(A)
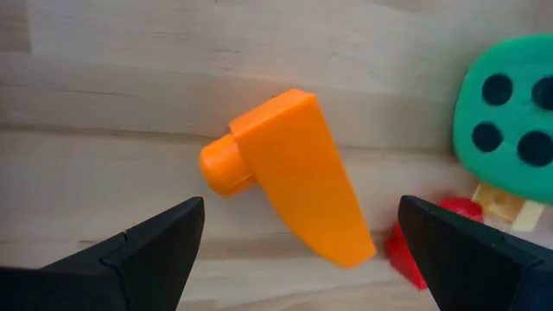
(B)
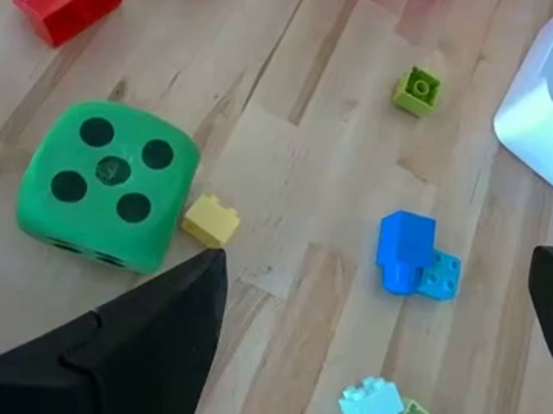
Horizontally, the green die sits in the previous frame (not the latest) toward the right.
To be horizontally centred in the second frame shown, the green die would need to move right.
